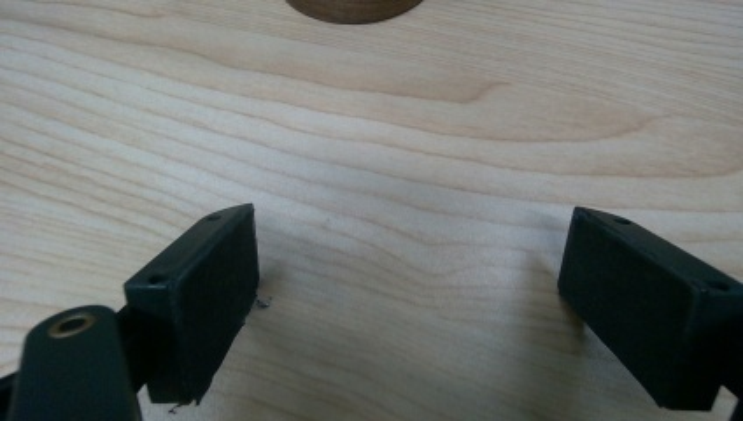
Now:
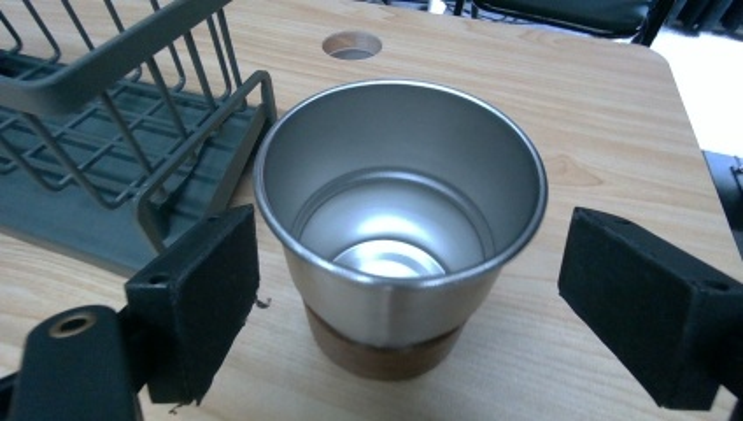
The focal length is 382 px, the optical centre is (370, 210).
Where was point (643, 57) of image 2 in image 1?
out of view
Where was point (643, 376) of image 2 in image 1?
on the gripper
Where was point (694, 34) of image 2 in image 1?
out of view
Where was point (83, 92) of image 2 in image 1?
out of view
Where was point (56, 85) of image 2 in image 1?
out of view
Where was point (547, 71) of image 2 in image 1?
out of view
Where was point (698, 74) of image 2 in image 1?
out of view
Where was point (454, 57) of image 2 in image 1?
out of view
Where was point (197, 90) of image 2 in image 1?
out of view
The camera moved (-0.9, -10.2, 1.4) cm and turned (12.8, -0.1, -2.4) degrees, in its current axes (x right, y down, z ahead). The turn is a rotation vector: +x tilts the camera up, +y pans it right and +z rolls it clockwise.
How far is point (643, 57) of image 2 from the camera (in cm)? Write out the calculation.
Match in image 1: out of view, so can't triangulate
Depth ~ 30.9 cm
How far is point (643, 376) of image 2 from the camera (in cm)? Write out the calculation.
Match in image 1: it moves with the camera, so can't triangulate
Depth ~ 6.8 cm
